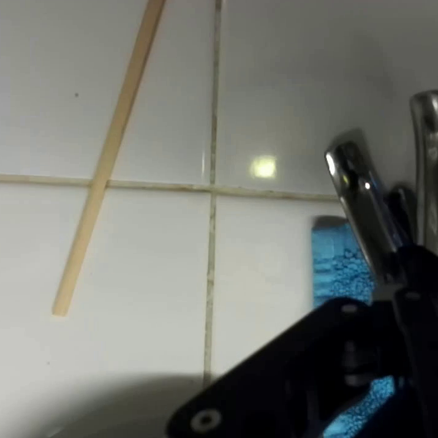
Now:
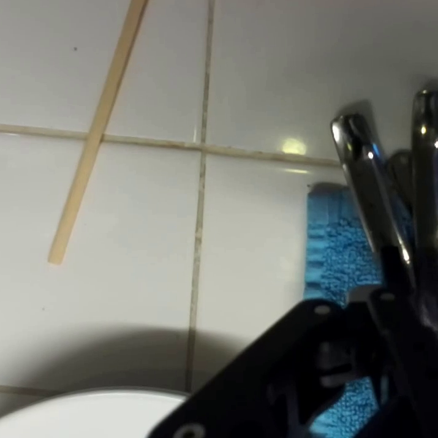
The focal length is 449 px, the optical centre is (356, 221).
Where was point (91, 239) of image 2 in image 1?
[99, 287]
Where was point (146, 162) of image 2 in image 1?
[154, 207]
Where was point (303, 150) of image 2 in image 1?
[311, 186]
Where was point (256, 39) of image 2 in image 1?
[260, 81]
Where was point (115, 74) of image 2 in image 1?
[119, 120]
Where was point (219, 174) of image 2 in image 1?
[229, 215]
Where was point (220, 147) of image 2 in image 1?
[230, 187]
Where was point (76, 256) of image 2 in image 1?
[83, 306]
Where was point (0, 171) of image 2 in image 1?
[0, 224]
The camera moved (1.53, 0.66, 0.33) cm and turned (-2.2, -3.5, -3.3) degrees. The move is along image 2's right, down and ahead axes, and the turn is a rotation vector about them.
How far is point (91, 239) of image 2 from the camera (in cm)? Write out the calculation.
In image 1: (99, 287)
Lens distortion: small
Without the rotation = (99, 287) rotated by (2.2, 3.5, 3.3) degrees = (132, 254)
Disparity in x = 132 - 91 = 41 px
Pixels from centre = 132 - 356 = -224 px
Depth = (focal length * move right - pixels from centre * move ahead) / disparity = (449 * 1.53 - (-224) * 0.33) / 41 = (686.97 - (-73.92)) / 41 = 760.89 / 41 = 18.6 cm
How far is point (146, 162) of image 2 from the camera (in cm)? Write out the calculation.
In image 1: (154, 207)
Lens distortion: small
Without the rotation = (154, 207) rotated by (2.2, 3.5, 3.3) degrees = (187, 180)
Disparity in x = 187 - 146 = 41 px
Pixels from centre = 187 - 356 = -169 px
Depth = (focal length * move right - pixels from centre * move ahead) / disparity = (449 * 1.53 - (-169) * 0.33) / 41 = (686.97 - (-55.77)) / 41 = 742.74 / 41 = 18.1 cm
